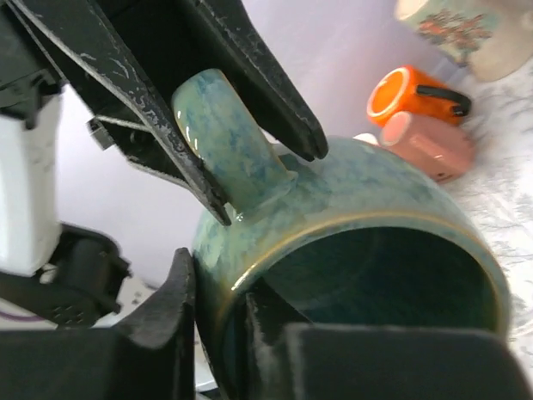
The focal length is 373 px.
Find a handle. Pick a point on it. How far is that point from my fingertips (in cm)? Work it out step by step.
Where the fingertips would meet: at (221, 256), depth ≈ 14.9 cm
Handle: at (225, 129), depth ≈ 9.9 cm
Ahead = object depth - fingertip depth = 9.9 - 14.9 = -5.0 cm
Right of the fingertips ≈ 0.1 cm
Down from the fingertips ≈ -4.0 cm
Distance = √(ahead² + right² + down²) = √((-5.0)² + 0.1² + (-4.0)²) = 6.4 cm
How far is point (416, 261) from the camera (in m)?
0.139
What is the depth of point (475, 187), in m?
0.412
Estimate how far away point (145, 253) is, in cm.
84.3
